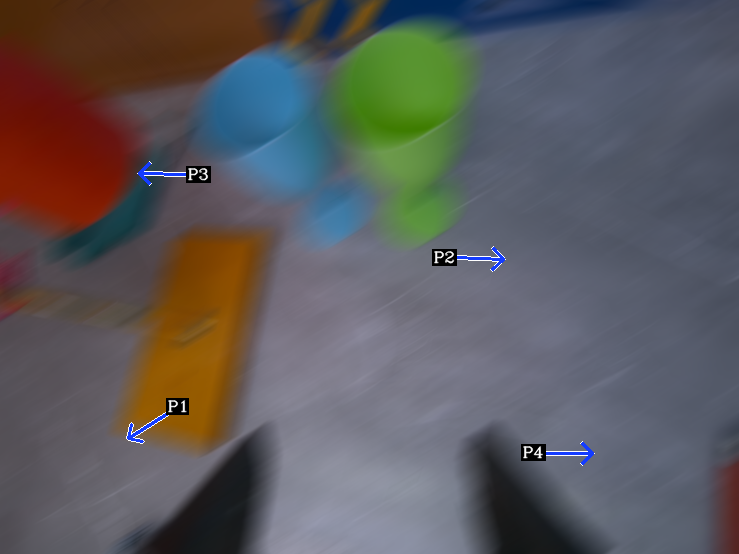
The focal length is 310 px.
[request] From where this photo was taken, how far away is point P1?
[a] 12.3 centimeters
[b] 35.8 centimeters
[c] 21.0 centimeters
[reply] [b]
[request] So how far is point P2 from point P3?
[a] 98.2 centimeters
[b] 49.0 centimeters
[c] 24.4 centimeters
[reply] [b]
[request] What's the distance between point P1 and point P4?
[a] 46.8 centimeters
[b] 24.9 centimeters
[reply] [a]
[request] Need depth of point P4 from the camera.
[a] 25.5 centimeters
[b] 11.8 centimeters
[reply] [a]
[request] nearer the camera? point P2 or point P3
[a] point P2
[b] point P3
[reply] [a]
